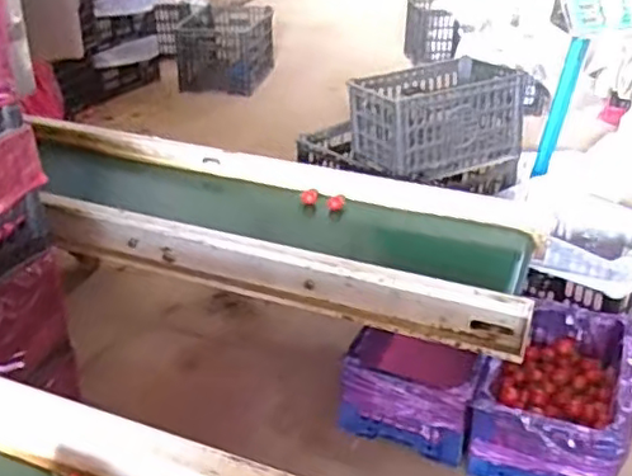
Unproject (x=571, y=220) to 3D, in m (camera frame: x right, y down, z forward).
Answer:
(0.687, -0.048, 1.958)

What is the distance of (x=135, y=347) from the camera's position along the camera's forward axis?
1581 millimetres

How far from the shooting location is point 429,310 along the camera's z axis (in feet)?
4.110

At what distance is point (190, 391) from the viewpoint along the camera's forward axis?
152.3 cm

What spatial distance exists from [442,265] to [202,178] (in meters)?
0.646

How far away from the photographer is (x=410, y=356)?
4.963ft

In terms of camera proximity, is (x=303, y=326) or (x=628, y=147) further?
(x=628, y=147)

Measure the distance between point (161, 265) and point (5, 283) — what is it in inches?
15.78

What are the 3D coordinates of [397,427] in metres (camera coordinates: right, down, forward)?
(0.153, 0.354, 1.362)

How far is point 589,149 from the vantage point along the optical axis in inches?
104.31

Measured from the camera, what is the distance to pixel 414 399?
1.311 metres

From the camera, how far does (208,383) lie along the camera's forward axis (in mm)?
1548

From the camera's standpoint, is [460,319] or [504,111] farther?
[504,111]

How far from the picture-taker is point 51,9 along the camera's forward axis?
58.86 inches

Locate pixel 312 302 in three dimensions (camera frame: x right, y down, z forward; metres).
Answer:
(-0.006, 0.121, 1.356)

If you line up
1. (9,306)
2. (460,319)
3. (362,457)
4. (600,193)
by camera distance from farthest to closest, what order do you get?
(600,193)
(362,457)
(460,319)
(9,306)

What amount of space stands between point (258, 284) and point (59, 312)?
372 mm

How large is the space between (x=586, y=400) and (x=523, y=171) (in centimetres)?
111.9

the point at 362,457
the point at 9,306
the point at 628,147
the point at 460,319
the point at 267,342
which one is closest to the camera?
the point at 9,306

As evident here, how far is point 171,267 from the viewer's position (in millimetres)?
1432

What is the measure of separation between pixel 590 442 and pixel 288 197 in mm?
781

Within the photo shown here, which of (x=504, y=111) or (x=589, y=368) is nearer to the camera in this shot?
(x=589, y=368)

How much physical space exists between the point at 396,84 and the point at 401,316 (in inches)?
30.94
